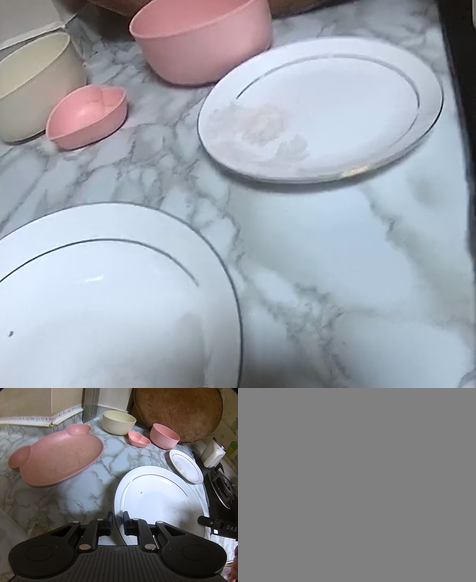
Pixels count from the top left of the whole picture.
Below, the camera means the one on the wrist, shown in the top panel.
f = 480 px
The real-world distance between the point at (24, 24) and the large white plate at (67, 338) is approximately 15 in.
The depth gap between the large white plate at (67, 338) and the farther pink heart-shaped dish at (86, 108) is 7 in.
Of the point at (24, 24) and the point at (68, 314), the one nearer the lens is the point at (68, 314).
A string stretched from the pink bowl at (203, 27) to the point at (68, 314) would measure 8 in.
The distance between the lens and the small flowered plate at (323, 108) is 12 in.
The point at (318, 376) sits 7 in from the camera.
